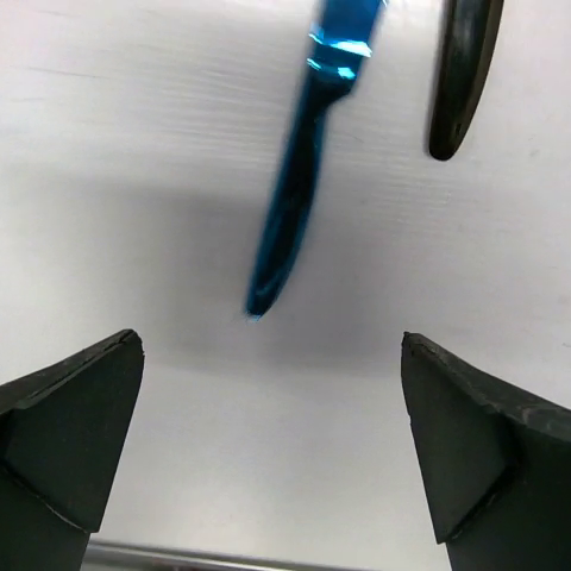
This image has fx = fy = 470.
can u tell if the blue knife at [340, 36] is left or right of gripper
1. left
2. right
2
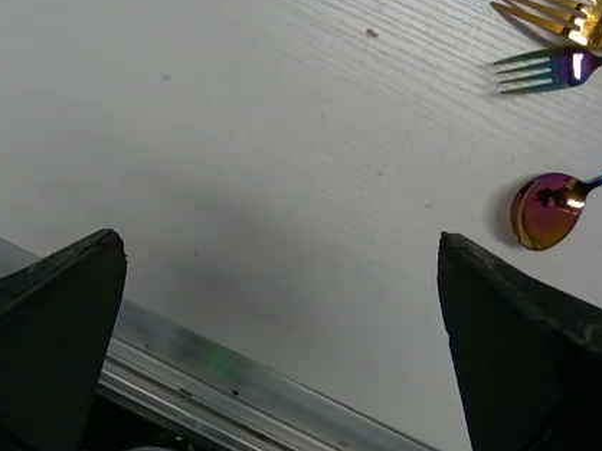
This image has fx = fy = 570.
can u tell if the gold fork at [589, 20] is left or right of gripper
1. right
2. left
1
